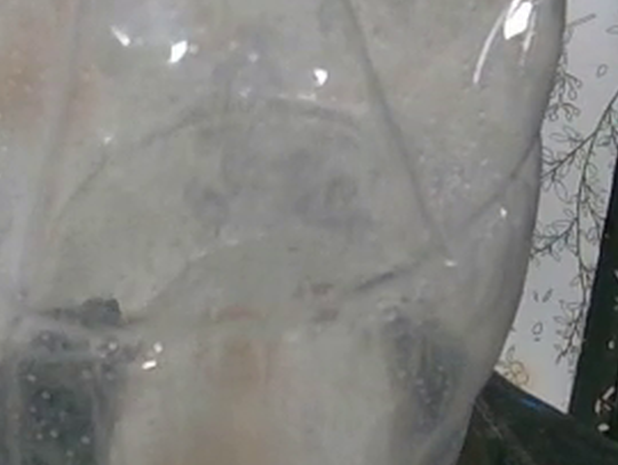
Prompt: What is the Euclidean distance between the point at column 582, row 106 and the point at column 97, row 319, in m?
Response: 0.322 m

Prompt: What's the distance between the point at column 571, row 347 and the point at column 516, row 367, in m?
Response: Around 0.023 m, point to point.

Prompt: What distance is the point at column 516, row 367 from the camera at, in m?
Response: It's roughly 0.326 m from the lens.

